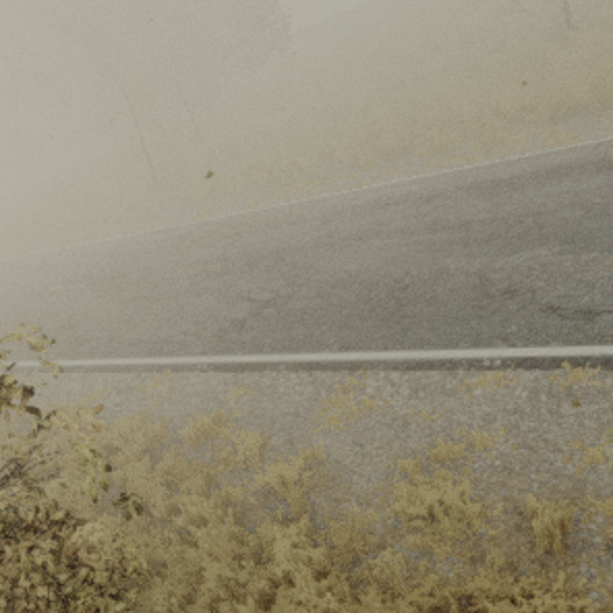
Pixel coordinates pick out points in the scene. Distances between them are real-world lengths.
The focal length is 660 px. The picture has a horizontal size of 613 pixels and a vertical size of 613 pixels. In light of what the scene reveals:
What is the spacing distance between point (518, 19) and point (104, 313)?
19.8 meters

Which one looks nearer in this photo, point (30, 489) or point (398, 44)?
point (30, 489)

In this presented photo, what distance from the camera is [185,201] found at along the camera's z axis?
72.4 feet

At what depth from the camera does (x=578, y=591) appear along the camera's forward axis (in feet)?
20.8

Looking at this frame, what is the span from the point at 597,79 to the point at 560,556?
14796mm

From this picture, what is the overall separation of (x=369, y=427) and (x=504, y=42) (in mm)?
19154

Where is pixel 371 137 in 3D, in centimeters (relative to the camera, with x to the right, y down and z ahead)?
(157, -455, 1937)

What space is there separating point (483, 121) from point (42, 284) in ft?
42.9

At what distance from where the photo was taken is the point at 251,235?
55.0ft

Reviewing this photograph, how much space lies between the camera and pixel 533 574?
21.6ft

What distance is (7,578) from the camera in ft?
17.4

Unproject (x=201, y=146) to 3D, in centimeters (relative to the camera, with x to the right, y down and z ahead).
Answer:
(-480, -696, 2937)

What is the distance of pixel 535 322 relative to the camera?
9827 mm

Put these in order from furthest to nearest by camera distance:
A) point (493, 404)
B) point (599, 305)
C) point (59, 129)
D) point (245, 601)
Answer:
point (59, 129), point (599, 305), point (493, 404), point (245, 601)

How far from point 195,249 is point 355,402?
8884 mm

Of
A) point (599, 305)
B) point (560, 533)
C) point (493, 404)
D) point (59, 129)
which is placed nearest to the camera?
point (560, 533)

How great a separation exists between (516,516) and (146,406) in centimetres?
659

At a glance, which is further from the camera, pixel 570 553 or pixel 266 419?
pixel 266 419

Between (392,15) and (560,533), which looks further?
(392,15)

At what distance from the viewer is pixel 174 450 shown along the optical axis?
10.0m
